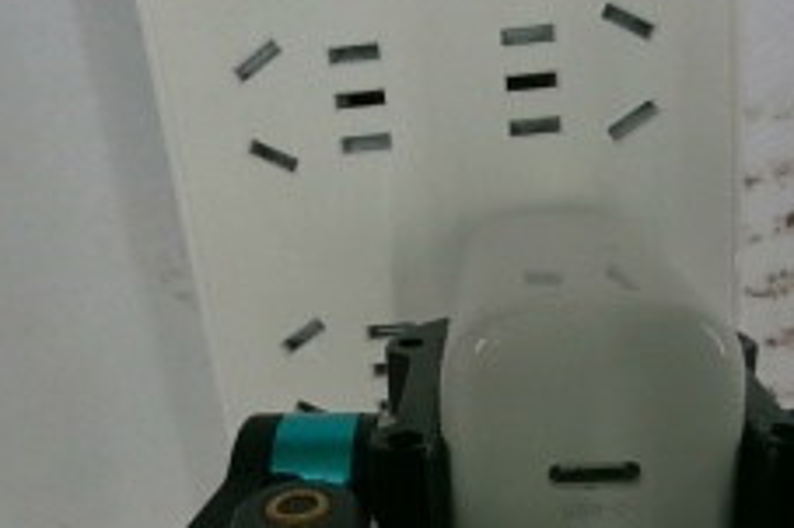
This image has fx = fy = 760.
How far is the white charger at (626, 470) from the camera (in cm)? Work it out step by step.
Actual size ≈ 3.0 cm
Edge pixels: (452, 470), (732, 470)
Apparent size = 732 - 452 = 280 px
Depth = focal length × actual size / apparent size = 760 × 3.0 / 280 = 8.1 cm
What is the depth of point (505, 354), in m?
0.076
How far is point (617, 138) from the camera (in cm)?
11.2
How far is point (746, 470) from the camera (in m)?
0.081
